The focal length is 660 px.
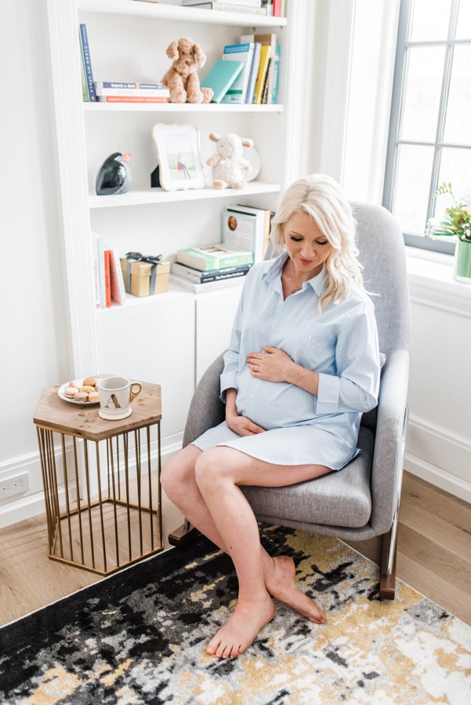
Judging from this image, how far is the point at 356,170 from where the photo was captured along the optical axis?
264 cm

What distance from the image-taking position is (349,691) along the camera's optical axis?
1.59 metres

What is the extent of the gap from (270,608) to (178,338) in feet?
3.43

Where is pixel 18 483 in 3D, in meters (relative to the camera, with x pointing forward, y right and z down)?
(2.21, -0.72, 0.44)

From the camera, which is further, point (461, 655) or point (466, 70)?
point (466, 70)

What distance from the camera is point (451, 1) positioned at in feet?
8.00

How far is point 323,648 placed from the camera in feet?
5.62

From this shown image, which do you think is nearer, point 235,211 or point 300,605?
point 300,605

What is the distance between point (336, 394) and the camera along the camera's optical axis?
177 centimetres

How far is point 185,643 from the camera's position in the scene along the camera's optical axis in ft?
5.66

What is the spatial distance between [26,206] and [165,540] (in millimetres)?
1143

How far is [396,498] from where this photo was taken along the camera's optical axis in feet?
5.80

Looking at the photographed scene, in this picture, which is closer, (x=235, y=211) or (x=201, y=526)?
(x=201, y=526)

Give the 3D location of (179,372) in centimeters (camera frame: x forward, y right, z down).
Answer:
(250, -21, 8)

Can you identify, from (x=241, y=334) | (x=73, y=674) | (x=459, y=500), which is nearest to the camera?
(x=73, y=674)

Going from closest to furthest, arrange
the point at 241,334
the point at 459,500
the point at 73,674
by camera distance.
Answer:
the point at 73,674, the point at 241,334, the point at 459,500

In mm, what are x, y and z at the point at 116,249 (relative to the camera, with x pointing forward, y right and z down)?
(2338, -421, -364)

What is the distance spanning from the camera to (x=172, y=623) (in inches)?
70.5

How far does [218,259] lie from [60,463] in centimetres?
93

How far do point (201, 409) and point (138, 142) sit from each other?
1.03 meters

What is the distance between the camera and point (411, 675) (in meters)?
1.63

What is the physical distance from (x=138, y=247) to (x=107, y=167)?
0.40 meters

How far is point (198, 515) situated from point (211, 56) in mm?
1674
